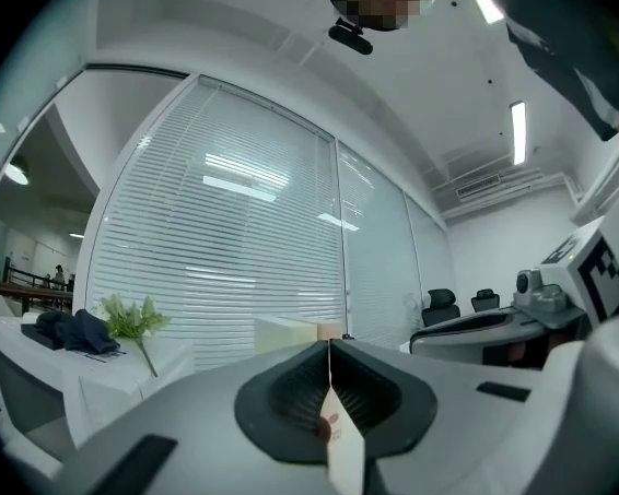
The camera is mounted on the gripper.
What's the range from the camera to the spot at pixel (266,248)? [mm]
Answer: Somewhere near 699 millimetres.
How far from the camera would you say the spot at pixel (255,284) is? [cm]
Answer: Looks like 63.0 centimetres.
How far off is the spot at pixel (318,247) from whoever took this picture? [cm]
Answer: 85.1 centimetres or so.
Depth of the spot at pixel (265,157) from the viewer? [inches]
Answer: It's about 32.3 inches away.
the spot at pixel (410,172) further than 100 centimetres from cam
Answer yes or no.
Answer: Yes.
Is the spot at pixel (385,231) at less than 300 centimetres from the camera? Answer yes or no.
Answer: Yes.
